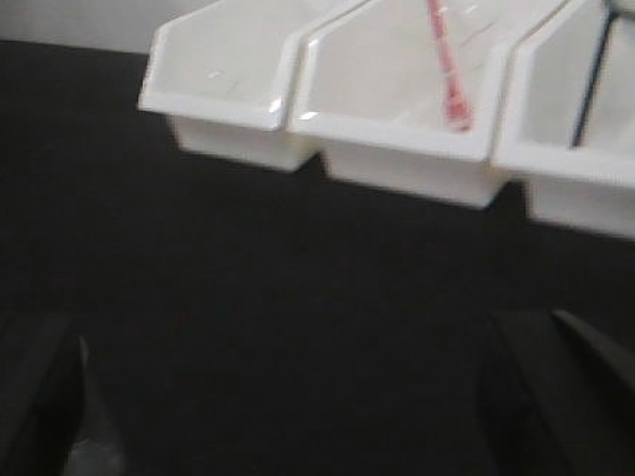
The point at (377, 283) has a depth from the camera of 453 mm.
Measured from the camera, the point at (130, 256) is 516 mm away.
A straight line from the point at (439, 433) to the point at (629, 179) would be 176 mm long.
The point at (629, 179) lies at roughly 404 mm from the camera.
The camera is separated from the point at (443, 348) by 400 mm.
